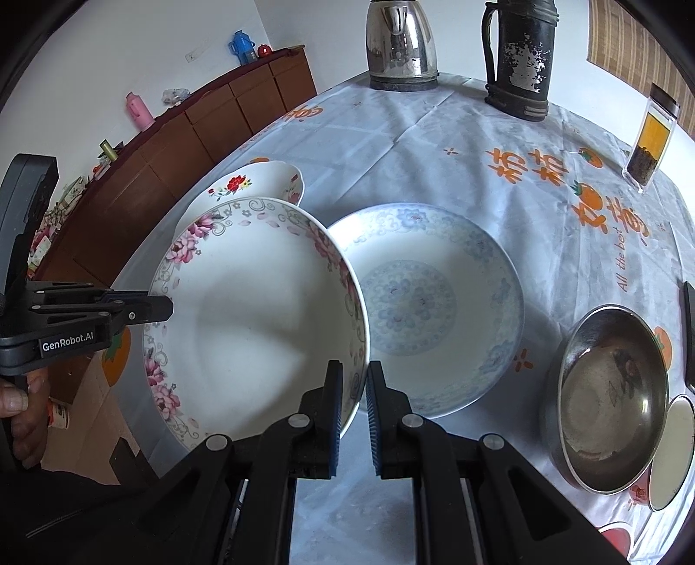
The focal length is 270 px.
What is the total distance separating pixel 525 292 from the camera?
19.7cm

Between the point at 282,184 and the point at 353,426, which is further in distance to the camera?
the point at 282,184

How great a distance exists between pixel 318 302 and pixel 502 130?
419 millimetres

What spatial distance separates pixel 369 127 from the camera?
361 millimetres

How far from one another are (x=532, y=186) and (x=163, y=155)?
1.95 meters

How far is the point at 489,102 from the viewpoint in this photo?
0.37m

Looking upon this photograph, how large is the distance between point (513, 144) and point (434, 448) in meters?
0.43

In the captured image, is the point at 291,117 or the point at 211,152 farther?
the point at 211,152

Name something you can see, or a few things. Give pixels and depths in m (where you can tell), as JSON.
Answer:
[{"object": "small white dish", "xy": [673, 452]}, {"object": "held plate", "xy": [252, 322], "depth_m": 0.166}, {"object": "blue-patterned plate", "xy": [435, 300], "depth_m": 0.205}, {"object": "steel bowl", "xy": [613, 400]}, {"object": "dark thermos", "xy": [521, 57]}, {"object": "steel kettle", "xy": [402, 44]}]

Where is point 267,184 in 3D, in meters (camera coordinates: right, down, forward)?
(-0.106, -0.147, 0.308)

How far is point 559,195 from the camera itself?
0.788 ft

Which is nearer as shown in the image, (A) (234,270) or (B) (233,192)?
(A) (234,270)

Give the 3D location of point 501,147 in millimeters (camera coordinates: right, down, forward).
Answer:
(219, -219, 295)

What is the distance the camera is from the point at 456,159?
291 mm

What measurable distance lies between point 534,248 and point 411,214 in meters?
0.13

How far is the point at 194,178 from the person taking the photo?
1553mm

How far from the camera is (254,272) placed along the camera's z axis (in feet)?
0.55

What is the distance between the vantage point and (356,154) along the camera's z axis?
0.33 metres
